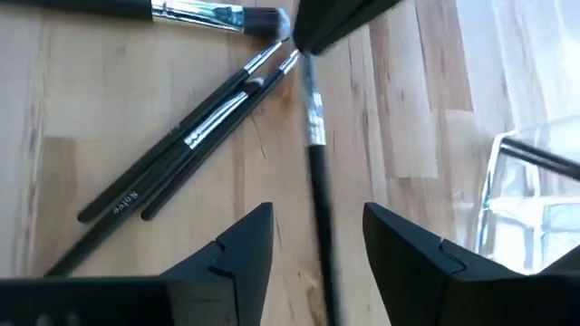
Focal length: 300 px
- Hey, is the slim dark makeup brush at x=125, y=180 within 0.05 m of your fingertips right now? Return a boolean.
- false
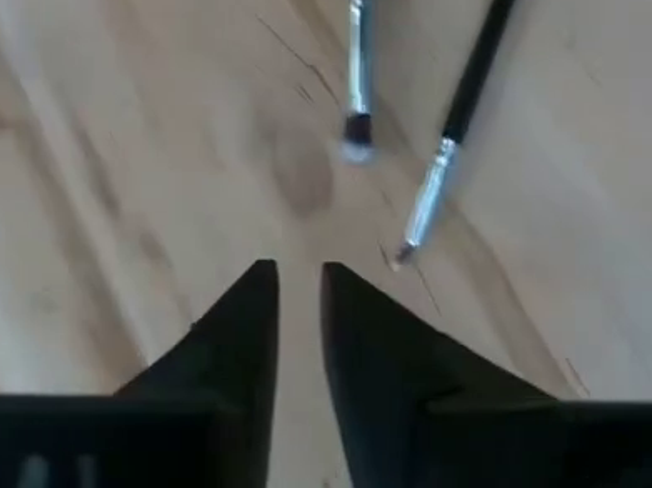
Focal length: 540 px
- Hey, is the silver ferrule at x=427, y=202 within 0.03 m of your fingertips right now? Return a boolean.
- false
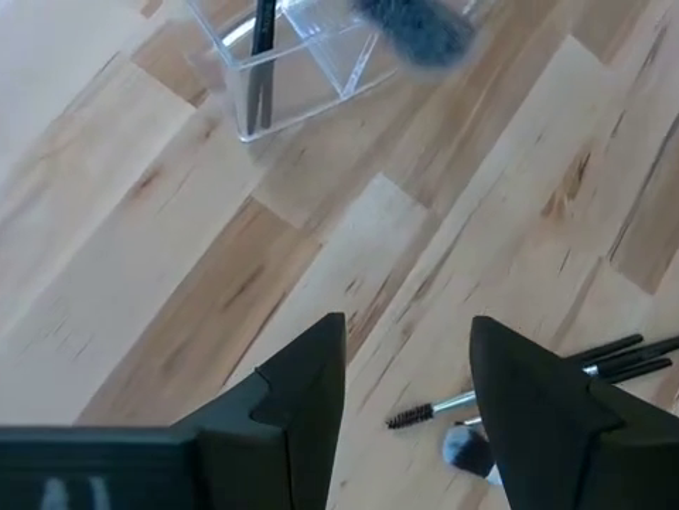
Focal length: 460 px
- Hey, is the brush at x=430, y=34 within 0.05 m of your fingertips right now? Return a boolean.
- false
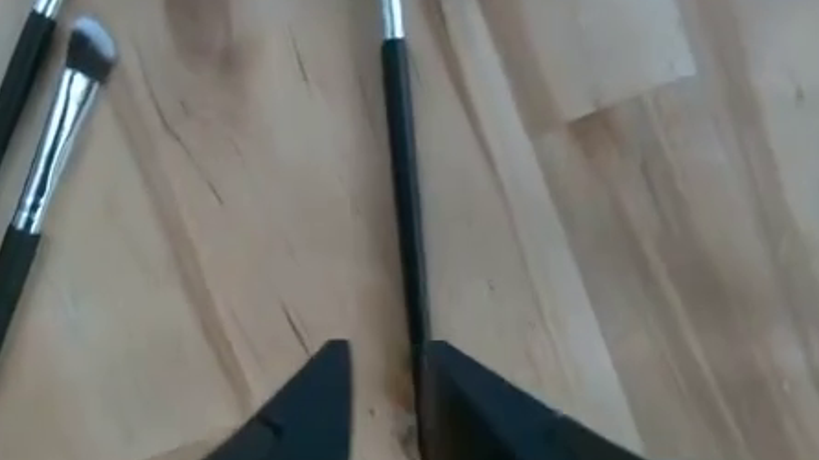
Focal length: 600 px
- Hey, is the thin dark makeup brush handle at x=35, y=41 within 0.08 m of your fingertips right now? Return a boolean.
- false
